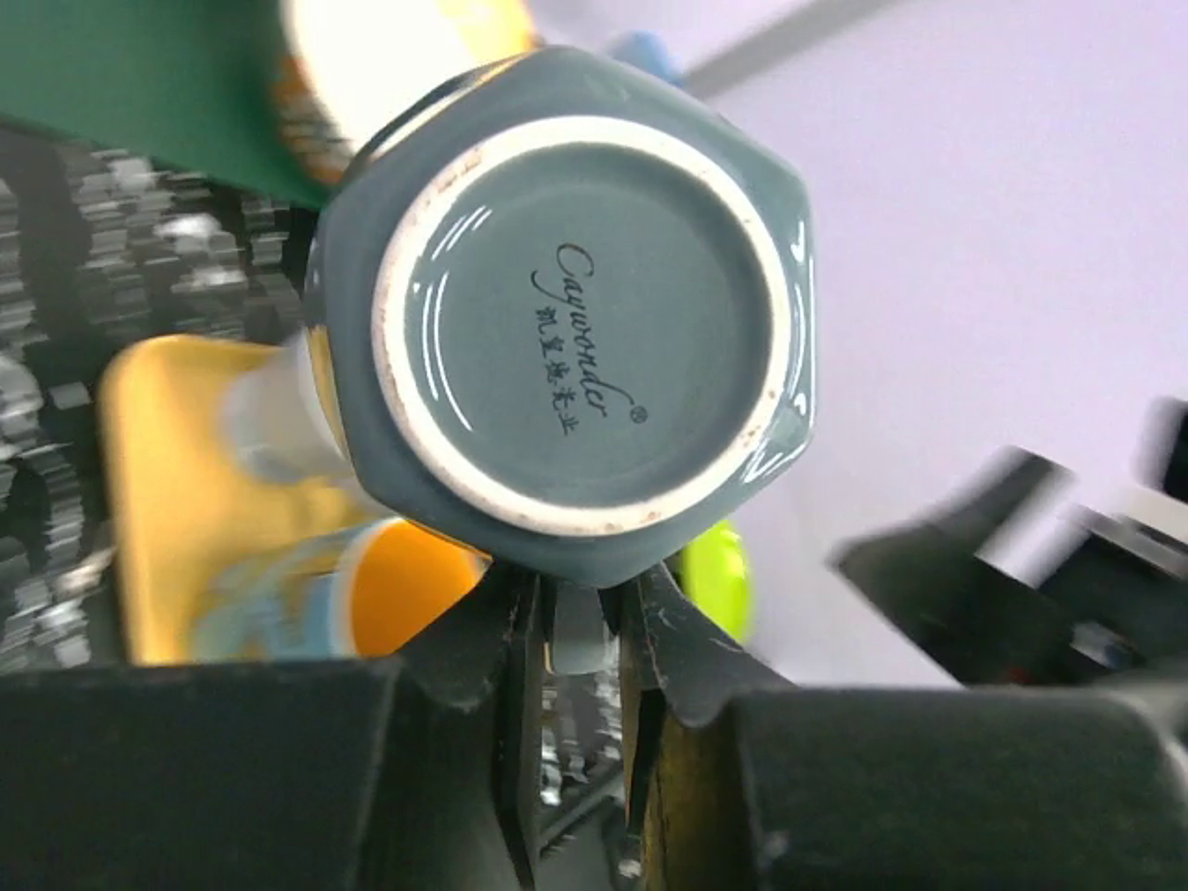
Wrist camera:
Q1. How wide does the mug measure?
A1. 6.1 centimeters

